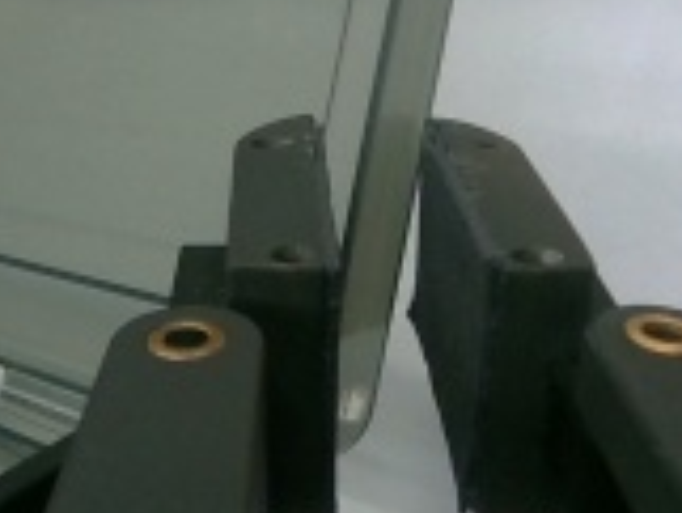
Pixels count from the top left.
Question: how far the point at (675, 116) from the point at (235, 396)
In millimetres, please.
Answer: Around 103 mm.

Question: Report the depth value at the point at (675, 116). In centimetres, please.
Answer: Around 14.3 cm.

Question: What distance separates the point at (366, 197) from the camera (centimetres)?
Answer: Around 9.9 cm.

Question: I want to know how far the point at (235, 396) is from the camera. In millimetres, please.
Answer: Around 65 mm.

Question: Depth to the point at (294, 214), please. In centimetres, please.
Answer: Around 8.5 cm.

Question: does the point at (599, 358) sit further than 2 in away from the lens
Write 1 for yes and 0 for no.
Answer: 1

